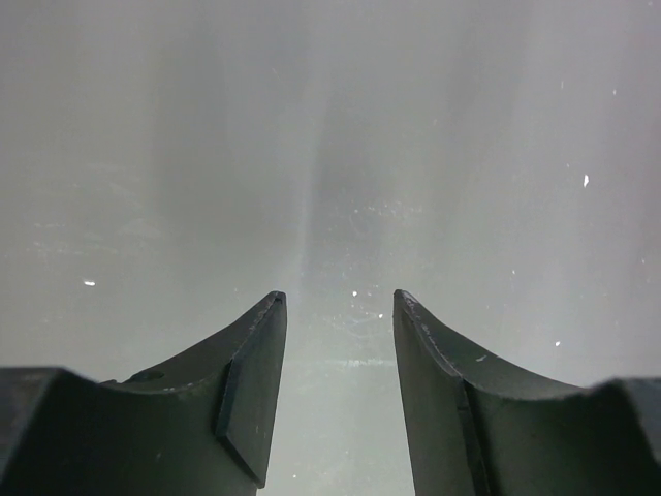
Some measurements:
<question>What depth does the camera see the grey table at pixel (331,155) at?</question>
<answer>201 mm.</answer>
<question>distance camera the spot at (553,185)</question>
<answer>236 mm.</answer>
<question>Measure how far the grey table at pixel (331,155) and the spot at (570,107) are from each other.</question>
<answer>142 mm.</answer>
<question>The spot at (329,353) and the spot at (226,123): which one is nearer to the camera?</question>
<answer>The spot at (226,123).</answer>
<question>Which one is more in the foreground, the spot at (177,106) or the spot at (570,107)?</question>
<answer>The spot at (177,106).</answer>
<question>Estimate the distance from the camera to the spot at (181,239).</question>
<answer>193 mm.</answer>
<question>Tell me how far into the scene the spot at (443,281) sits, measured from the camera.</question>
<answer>233 mm.</answer>
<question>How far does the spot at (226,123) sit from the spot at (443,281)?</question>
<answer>145 mm.</answer>
